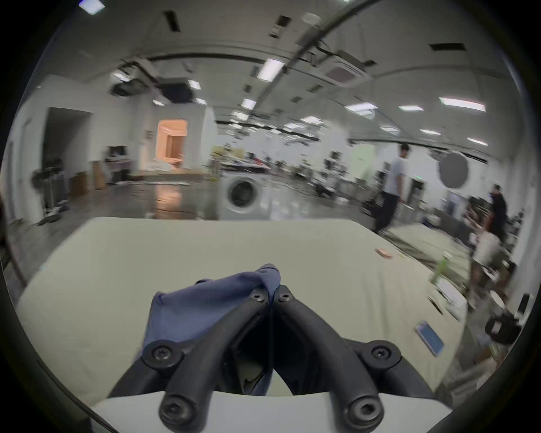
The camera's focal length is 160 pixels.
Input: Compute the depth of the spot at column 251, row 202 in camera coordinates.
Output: 211.8 centimetres
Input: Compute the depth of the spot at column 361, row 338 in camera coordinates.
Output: 31.0 centimetres
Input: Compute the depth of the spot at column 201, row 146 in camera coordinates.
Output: 572.5 centimetres
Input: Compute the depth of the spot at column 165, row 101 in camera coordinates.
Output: 440.3 centimetres
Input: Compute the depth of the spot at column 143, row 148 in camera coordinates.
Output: 449.3 centimetres
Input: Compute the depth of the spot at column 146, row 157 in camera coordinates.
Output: 486.0 centimetres
